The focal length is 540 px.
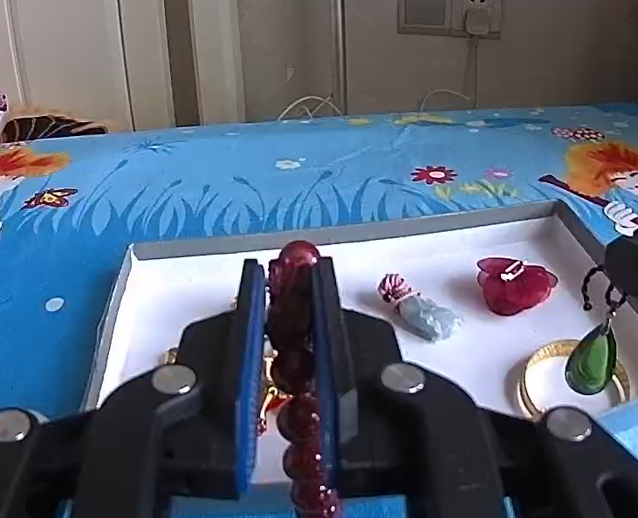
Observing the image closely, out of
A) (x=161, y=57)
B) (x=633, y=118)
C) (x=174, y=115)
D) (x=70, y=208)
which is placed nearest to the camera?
(x=70, y=208)

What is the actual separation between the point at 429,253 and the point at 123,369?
0.655 ft

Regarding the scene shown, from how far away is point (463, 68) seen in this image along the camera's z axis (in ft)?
2.719

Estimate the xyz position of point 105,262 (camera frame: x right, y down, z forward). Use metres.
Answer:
(-0.147, 0.007, 0.354)

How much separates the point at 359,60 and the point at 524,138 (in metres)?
0.417

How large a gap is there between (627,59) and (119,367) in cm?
91.4

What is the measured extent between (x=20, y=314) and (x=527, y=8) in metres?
0.822

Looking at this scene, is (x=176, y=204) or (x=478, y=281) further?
(x=176, y=204)

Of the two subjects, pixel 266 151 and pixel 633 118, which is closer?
pixel 266 151

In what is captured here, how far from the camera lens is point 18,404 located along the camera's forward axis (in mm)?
251

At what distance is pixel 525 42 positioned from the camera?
791 mm

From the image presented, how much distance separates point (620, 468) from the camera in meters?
0.059

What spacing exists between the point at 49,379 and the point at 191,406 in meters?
0.235

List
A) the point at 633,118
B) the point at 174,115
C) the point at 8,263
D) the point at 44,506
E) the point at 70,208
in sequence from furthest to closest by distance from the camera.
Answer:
the point at 174,115, the point at 633,118, the point at 70,208, the point at 8,263, the point at 44,506

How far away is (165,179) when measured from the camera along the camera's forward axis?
0.444m

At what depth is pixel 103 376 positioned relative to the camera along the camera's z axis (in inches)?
9.52

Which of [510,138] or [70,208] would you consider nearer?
[70,208]

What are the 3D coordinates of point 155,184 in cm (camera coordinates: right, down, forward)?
(-13.8, -6.1, 43.9)

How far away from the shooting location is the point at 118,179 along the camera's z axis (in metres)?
0.441

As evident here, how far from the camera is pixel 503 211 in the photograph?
1.131 ft

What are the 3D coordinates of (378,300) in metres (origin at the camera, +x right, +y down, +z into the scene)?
(0.035, 0.025, 0.318)

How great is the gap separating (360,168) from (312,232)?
0.151 m

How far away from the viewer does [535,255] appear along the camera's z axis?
13.61 inches
